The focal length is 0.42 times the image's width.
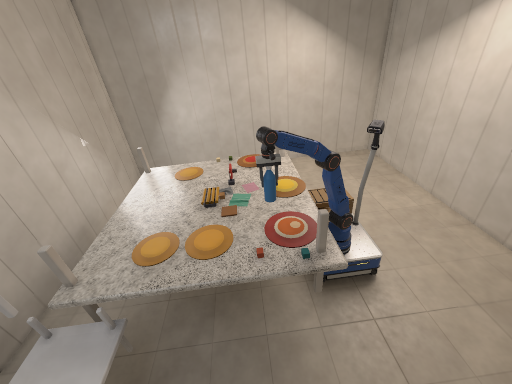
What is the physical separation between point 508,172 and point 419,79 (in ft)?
4.963

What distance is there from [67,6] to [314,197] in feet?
12.198

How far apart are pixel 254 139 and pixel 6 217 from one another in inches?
123.10

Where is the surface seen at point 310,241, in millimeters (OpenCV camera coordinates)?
(338, 307, 1421)

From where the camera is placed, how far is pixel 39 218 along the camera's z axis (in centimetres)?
206.4

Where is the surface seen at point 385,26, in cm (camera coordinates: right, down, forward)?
(186.3, -238.1, 330.0)

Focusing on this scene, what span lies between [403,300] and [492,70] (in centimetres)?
218.0

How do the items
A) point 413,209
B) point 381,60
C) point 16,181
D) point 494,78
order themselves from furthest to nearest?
point 381,60
point 413,209
point 494,78
point 16,181

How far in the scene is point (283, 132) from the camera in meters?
1.159

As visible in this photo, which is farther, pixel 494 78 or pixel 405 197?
pixel 405 197

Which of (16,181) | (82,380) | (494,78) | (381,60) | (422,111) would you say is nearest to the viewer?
(82,380)

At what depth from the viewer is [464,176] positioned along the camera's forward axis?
2.446 metres

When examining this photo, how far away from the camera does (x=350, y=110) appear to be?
3.883 metres

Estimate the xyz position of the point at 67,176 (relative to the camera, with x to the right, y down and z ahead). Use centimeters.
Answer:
(-201.2, -16.5, 244.7)

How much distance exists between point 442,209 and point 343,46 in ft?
8.553

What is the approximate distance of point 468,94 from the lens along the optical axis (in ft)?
7.526

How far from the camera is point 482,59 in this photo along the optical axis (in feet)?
6.971

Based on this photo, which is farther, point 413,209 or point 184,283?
point 413,209

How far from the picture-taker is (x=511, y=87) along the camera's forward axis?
75.94 inches

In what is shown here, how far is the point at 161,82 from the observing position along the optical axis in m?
3.407

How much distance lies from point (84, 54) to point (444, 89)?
4.403 m

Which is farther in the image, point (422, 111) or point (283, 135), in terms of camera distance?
point (422, 111)

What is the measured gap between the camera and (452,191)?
8.575 ft
